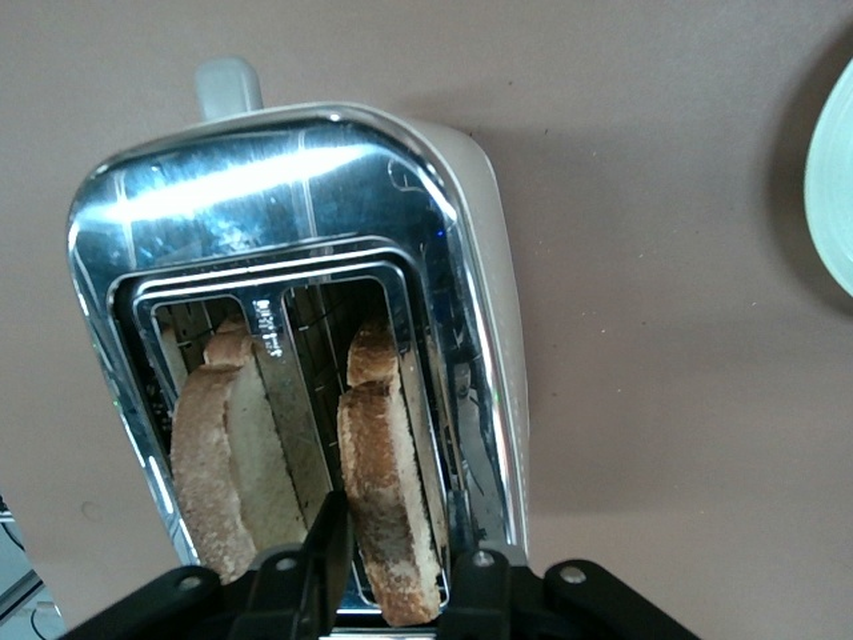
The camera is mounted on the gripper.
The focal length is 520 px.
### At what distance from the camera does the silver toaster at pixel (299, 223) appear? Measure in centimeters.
16

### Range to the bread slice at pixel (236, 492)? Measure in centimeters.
16

